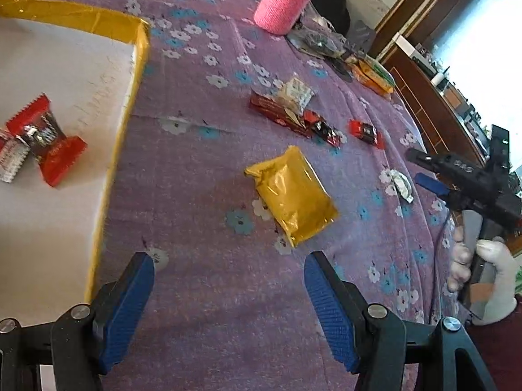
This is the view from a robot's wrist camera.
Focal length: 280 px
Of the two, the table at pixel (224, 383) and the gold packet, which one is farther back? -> the gold packet
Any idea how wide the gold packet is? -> 4.7 cm
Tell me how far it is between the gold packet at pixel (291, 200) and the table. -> 14.1 cm
